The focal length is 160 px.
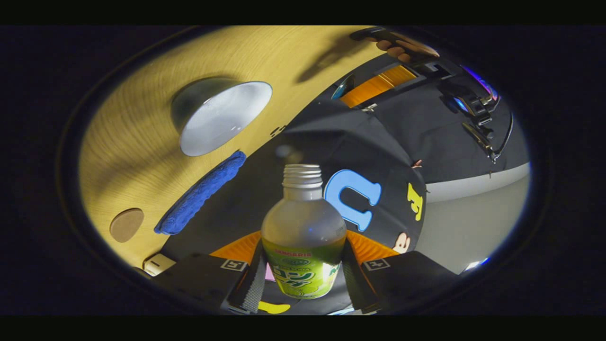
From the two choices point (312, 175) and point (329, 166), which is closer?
point (312, 175)

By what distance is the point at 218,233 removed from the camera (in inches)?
16.10

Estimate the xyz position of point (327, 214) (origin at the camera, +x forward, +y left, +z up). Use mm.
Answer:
(100, -16, -31)

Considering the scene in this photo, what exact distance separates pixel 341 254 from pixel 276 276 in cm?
6.2

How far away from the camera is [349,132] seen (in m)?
0.624

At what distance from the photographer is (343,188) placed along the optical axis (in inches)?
23.63

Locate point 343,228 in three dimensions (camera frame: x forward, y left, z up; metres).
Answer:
(0.103, -0.029, -0.045)

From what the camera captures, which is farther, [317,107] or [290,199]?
[317,107]

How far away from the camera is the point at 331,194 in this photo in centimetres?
57.9

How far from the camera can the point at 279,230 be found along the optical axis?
0.093 meters

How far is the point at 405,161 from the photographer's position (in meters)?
0.677

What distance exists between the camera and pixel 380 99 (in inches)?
22.67

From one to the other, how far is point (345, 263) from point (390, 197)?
0.676 metres

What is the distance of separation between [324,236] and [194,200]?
29.9cm

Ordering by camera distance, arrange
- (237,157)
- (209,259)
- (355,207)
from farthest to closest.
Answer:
(355,207) > (237,157) > (209,259)

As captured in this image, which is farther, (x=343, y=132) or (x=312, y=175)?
(x=343, y=132)

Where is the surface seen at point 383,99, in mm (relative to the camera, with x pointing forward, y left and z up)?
(573, -388, 414)

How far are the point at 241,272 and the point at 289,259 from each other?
36mm

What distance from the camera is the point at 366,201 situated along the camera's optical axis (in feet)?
2.002

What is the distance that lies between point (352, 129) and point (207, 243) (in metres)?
0.768

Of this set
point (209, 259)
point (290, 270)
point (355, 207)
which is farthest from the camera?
point (355, 207)

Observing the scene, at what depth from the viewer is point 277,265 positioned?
3.78 inches

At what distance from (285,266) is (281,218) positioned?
0.045 meters
